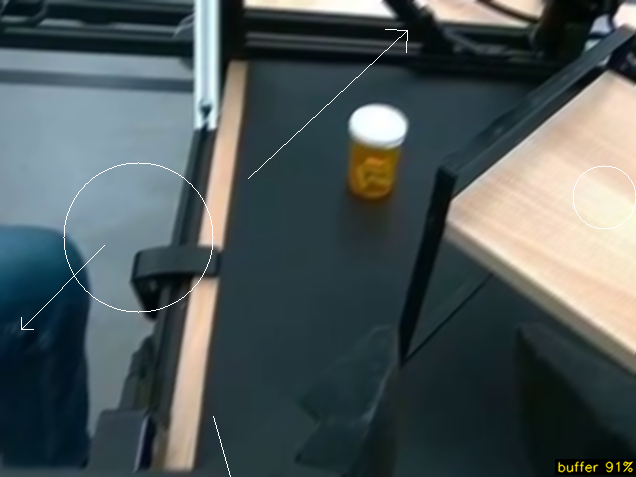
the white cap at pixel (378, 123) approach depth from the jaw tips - 0.37 meters.
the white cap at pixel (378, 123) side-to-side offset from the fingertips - Left by 0.03 meters.
